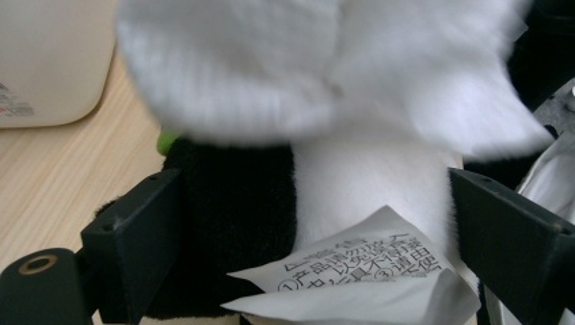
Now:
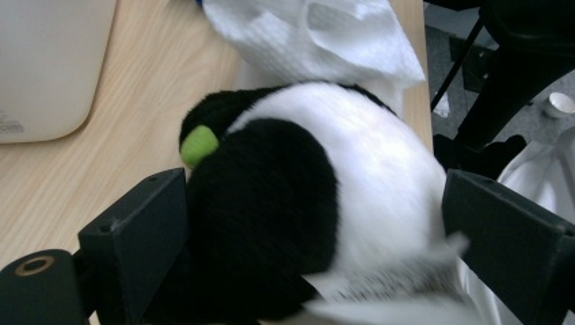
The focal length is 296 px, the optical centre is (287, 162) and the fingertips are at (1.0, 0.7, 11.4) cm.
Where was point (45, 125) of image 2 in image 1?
[57, 108]
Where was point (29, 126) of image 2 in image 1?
[39, 109]
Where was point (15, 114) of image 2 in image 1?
[26, 95]
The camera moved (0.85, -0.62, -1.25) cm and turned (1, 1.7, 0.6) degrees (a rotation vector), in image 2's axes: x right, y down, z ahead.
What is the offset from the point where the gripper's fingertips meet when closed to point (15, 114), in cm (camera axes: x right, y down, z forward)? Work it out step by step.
Same point in image 1: (26, 95)
Lens distortion: small, but the shift is too small to rely on once the turn is undone
Estimated depth ≈ 19.8 cm
Right of the camera ≈ -18.4 cm
Down from the camera ≈ -3.3 cm
Offset = (right, down, depth) - fingertips = (-18.4, -3.3, 19.8) - (1.0, 0.7, 11.4) = (-19.4, -4.0, 8.4) cm
Between the fingers? no
